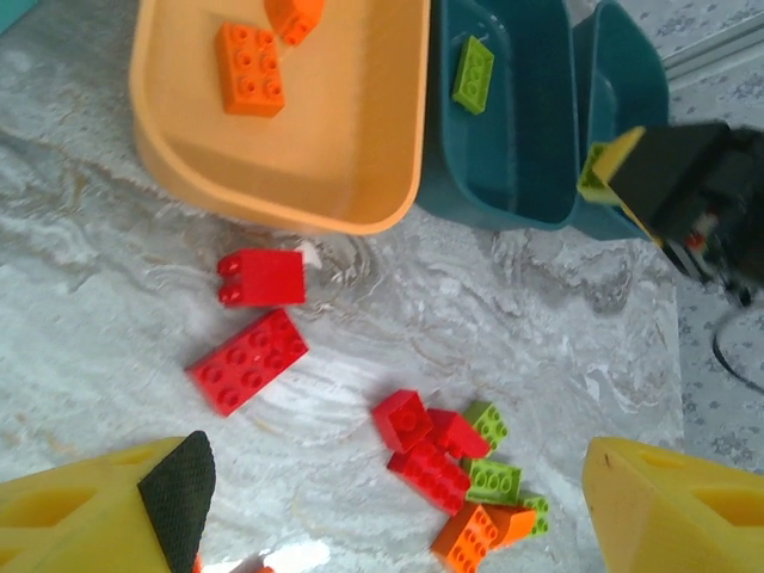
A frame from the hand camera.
The orange lego located at column 245, row 48 stays put while the green brick located at column 475, row 62 is moved to it. Is that move closer to the camera or farther from the camera? Closer.
Quick check: is the orange brick located at column 293, row 18 left or right of the hand in the frame? Left.
What direction should the gripper shift laterally to get farther from the green brick located at column 475, row 62? Left.
Which direction, right or left, would a robot push the orange lego located at column 245, row 48 to get it to the green brick located at column 475, row 62? Right.
Based on this camera view, which vertical direction (down or up) increases the gripper's clearance from the orange brick located at column 293, row 18? Down.
To decrease the distance from the orange lego located at column 245, row 48, which vertical direction in the image should the gripper take? Up.
